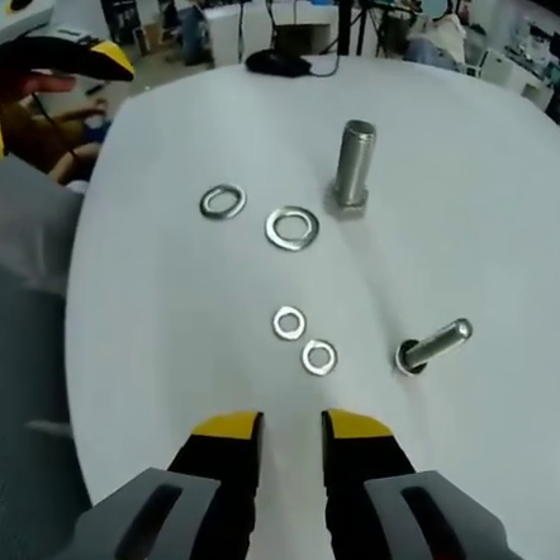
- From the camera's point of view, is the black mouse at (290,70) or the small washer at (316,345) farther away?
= black mouse
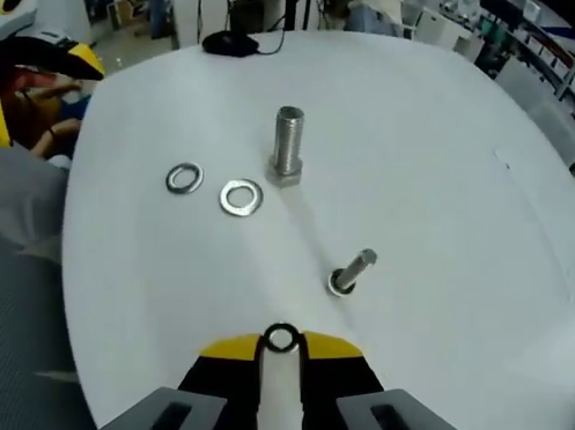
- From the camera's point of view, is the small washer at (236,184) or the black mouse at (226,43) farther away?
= black mouse
